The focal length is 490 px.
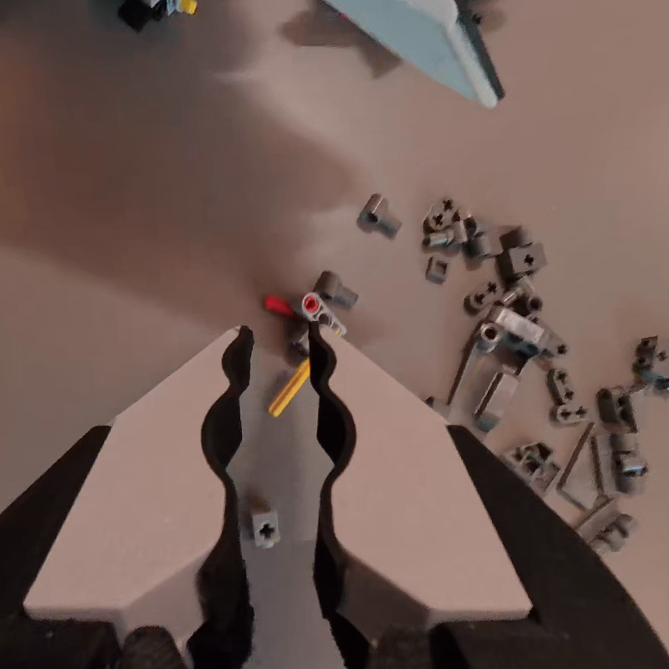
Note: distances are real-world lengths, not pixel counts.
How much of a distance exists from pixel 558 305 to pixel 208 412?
17.2cm

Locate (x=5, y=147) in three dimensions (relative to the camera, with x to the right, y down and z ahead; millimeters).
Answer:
(-107, -60, 152)

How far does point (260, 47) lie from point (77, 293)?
114mm

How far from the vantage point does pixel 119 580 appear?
0.06 metres

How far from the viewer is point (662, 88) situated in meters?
0.26

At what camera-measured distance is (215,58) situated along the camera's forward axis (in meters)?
0.18

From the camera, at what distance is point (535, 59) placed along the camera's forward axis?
0.765 ft

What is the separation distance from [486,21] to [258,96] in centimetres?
10.9

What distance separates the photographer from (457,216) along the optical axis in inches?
8.07

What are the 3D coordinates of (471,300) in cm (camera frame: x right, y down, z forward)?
(5.1, -1.2, 19.8)

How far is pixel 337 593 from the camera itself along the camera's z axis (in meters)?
0.07

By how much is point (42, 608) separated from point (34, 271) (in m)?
0.12

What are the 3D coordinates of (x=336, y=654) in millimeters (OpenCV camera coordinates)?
(0, 111, 161)

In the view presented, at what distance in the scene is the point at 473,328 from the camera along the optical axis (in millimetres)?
202

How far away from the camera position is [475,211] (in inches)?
8.29

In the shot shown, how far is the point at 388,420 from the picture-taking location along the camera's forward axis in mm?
96

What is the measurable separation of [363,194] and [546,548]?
0.15 meters
